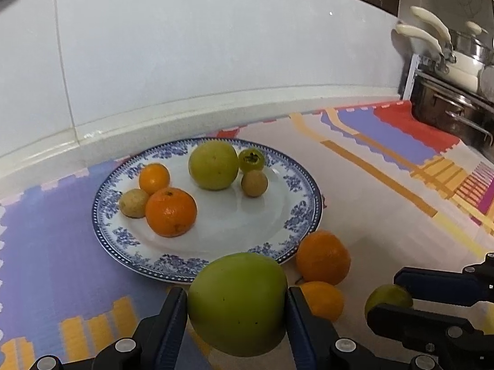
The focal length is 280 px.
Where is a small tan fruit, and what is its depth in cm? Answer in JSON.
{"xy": [131, 205], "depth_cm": 22.7}
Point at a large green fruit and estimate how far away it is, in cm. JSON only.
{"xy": [236, 296], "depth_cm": 10.6}
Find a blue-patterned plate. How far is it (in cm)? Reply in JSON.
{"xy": [269, 225], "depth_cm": 23.8}
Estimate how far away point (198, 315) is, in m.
0.11
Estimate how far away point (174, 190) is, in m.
0.22
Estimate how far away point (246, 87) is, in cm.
36.3
